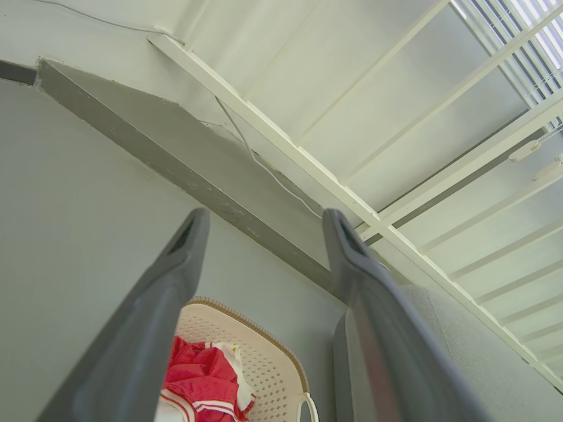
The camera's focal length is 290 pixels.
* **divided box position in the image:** not in the image
* **laundry basket (x, y):** (262, 357)
* **relative depth point (219, 209) wrt point (90, 155):** 17.6cm
